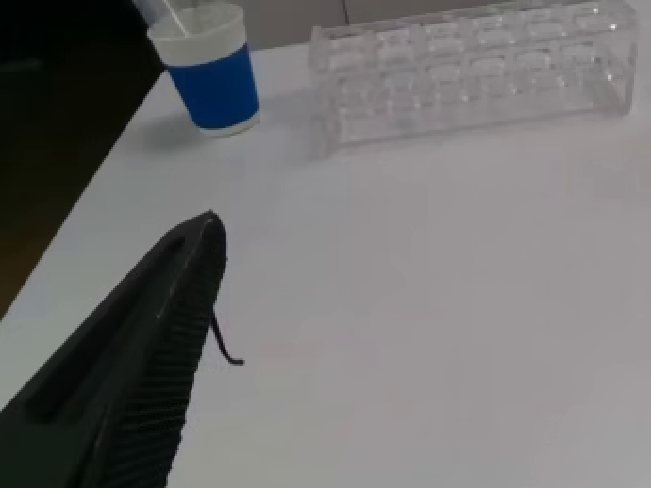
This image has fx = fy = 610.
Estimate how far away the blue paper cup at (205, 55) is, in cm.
49.1
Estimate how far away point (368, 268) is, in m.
0.373
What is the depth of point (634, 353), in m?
0.299
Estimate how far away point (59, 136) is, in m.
2.425
